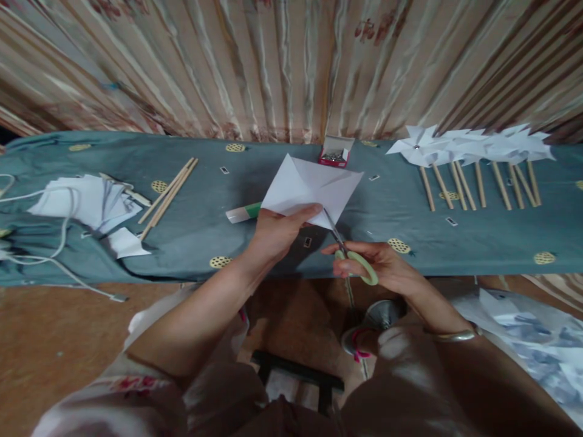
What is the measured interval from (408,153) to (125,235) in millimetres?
562

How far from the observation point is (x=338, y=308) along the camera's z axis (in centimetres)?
65.6

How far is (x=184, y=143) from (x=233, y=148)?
0.11 m

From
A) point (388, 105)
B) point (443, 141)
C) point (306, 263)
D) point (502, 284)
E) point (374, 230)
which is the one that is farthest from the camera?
point (502, 284)

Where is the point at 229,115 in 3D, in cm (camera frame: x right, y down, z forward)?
(-21.6, -47.7, 70.8)

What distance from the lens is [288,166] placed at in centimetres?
24.8

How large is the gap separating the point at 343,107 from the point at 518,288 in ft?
3.67

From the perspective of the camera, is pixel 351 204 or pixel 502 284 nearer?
pixel 351 204

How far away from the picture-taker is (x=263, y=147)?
1.353ft

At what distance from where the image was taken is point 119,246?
317mm

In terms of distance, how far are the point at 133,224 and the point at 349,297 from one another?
68.1 cm

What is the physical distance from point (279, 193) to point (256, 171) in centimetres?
17.5

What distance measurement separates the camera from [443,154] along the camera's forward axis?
0.40m

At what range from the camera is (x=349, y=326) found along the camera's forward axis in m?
0.64

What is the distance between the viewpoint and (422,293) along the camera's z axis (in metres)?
0.21

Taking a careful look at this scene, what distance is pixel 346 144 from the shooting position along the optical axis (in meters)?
0.37

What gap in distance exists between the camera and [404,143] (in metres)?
0.41

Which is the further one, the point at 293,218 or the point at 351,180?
the point at 351,180

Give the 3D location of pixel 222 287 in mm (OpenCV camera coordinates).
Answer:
(-72, 96, 202)

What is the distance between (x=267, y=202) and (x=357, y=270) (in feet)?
0.49

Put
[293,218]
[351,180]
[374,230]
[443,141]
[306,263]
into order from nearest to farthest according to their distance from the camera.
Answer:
[293,218], [351,180], [306,263], [374,230], [443,141]

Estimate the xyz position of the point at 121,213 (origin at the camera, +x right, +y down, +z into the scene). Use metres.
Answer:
(-0.288, -0.010, 0.340)

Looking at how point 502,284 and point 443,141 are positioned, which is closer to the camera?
point 443,141
